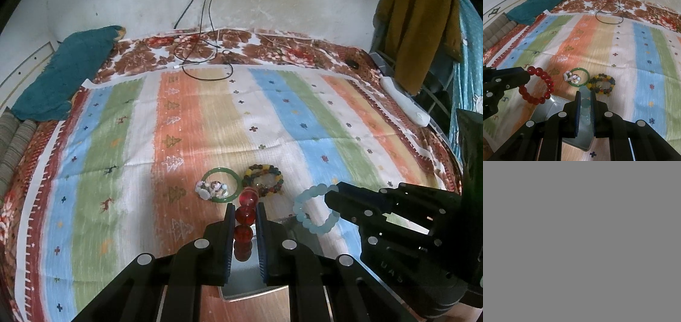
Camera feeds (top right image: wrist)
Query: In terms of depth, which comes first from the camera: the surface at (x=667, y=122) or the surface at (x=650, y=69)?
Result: Between the surface at (x=667, y=122) and the surface at (x=650, y=69), the one that comes first in depth is the surface at (x=667, y=122).
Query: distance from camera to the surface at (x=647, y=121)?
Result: Along the camera's viewing axis, the surface at (x=647, y=121) is 0.233m out.
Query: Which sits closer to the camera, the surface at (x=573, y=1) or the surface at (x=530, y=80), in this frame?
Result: Between the surface at (x=573, y=1) and the surface at (x=530, y=80), the lens is nearest to the surface at (x=530, y=80).
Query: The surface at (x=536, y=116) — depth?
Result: In this image, the depth of the surface at (x=536, y=116) is roughly 0.225m.
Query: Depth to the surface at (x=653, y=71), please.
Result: The surface at (x=653, y=71) sits 0.319m from the camera.
